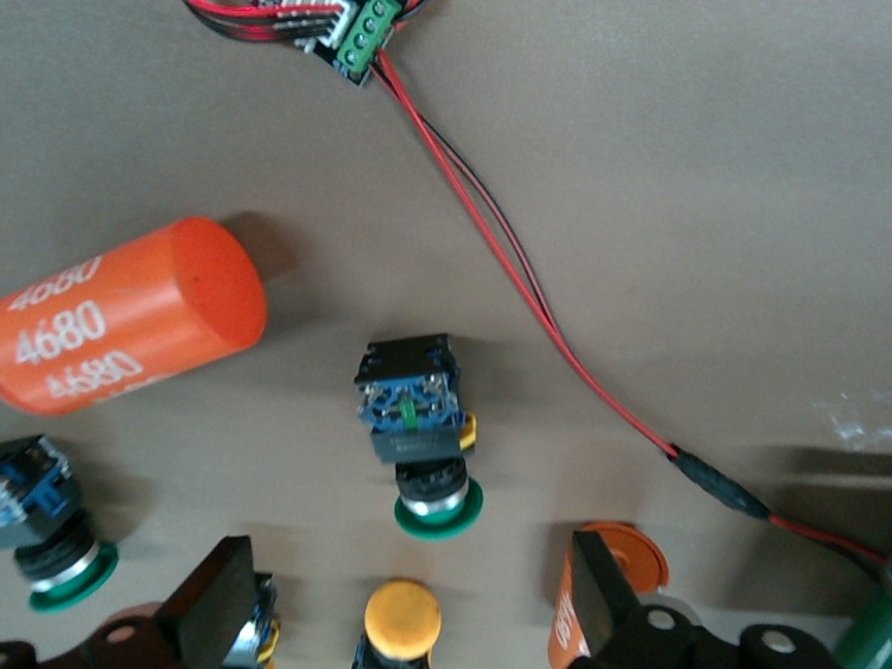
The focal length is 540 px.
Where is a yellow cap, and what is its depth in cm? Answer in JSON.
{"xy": [404, 619], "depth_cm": 26.9}
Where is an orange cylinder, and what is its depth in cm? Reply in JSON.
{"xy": [169, 303], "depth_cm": 15.9}
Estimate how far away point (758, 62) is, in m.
0.159
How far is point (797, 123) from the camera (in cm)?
16.7
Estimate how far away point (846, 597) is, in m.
0.281
